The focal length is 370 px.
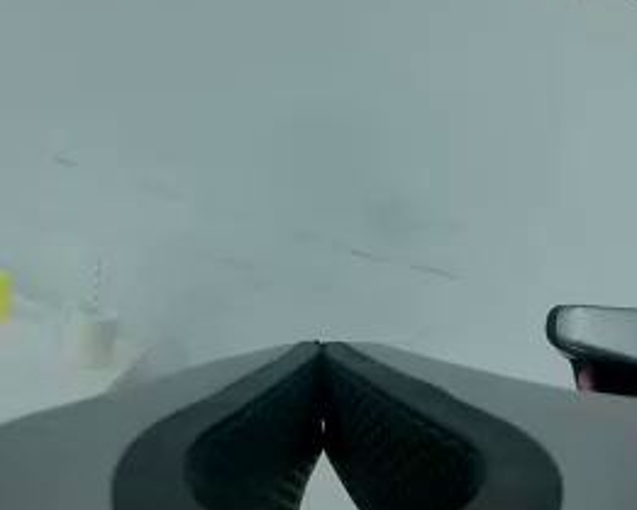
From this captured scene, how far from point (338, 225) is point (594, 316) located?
665 mm

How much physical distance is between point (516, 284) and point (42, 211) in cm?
118.1

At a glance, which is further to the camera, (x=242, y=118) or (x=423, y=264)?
(x=423, y=264)

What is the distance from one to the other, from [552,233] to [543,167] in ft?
0.58

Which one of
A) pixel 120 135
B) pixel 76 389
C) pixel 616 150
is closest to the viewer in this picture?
pixel 76 389

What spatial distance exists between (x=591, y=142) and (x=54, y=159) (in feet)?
4.69

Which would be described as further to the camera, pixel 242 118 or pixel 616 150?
pixel 616 150

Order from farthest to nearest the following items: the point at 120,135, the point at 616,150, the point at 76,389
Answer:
the point at 616,150 → the point at 120,135 → the point at 76,389

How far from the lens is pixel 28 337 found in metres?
0.57

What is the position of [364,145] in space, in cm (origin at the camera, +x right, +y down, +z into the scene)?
(10.8, -25.0, 81.6)

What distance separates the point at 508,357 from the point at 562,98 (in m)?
0.72

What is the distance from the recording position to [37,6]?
691mm

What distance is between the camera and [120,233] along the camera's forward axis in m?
0.79

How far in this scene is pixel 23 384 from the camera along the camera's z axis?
1.464 feet

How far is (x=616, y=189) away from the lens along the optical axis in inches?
35.42

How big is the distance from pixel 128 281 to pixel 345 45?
0.76 meters

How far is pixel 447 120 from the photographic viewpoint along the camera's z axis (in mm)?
828

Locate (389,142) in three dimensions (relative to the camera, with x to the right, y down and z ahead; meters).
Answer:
(0.167, -0.258, 0.820)

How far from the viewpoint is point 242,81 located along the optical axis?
77.3 cm

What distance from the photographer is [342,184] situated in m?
0.82

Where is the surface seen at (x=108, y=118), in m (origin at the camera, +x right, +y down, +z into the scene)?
(-0.500, -0.304, 0.754)

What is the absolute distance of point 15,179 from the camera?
29.39 inches

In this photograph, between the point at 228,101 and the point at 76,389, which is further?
the point at 228,101
